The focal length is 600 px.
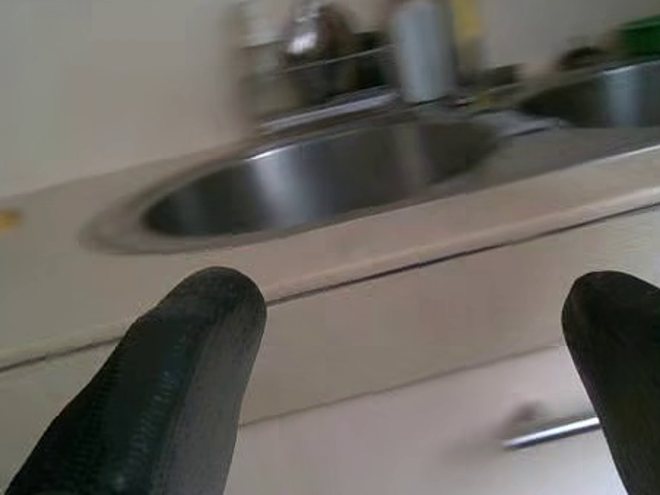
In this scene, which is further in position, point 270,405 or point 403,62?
point 403,62

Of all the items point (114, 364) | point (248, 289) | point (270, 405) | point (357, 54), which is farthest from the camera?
point (357, 54)

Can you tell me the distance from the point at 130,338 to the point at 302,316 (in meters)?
0.241

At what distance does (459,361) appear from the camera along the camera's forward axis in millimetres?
333

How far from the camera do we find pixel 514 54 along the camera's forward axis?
830 mm

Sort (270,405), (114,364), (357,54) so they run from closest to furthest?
(114,364) < (270,405) < (357,54)

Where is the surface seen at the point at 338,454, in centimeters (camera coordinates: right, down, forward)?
(0.5, 12.2, 35.3)

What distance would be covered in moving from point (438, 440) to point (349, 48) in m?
0.539

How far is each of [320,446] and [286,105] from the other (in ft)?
1.779

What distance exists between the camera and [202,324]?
80 mm

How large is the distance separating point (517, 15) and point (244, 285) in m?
0.838

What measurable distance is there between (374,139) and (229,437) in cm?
69.0

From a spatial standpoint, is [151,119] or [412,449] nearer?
[412,449]

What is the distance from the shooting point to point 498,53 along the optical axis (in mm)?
828

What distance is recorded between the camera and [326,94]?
781 mm

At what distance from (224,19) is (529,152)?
0.512 meters

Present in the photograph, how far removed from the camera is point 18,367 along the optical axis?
320mm

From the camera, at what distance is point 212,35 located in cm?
80.6

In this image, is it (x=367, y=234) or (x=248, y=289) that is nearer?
(x=248, y=289)

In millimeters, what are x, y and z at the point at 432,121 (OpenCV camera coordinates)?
(127, -154, 714)

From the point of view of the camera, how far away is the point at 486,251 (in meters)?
0.312

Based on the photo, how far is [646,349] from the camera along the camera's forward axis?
0.073 metres

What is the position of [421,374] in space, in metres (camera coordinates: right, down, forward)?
(0.052, 0.072, 0.335)
